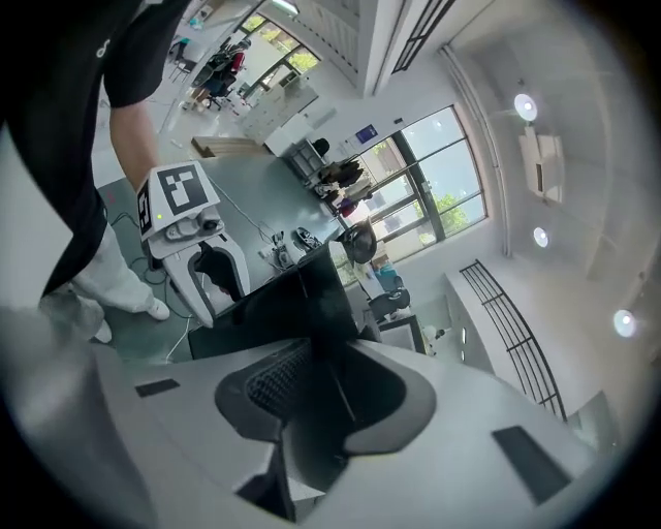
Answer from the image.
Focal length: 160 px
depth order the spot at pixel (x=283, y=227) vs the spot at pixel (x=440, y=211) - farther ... The spot at pixel (x=440, y=211)
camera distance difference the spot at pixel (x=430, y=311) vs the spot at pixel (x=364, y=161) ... 147 centimetres
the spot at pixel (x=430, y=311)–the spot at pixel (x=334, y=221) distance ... 465 centimetres
